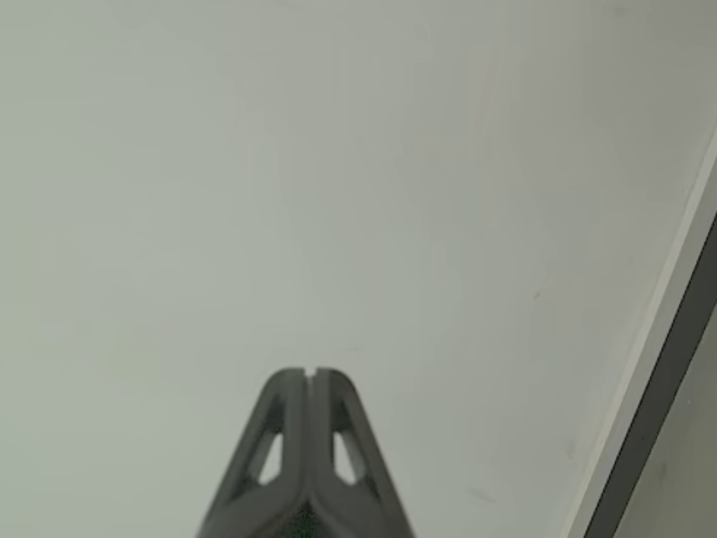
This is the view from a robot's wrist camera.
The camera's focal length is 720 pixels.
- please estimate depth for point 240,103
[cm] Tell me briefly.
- Point 240,103 lies at roughly 63.4 cm from the camera.
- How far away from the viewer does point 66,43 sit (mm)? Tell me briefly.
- Measured from the camera, point 66,43 is 595 mm away.
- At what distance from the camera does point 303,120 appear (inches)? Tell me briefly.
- Point 303,120 sits 25.5 in from the camera.
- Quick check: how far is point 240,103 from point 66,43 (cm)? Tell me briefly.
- The estimated distance from point 66,43 to point 240,103 is 14.9 cm.
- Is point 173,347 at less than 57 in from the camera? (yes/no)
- yes
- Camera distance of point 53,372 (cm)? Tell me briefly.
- Measured from the camera, point 53,372 is 72.6 cm away.
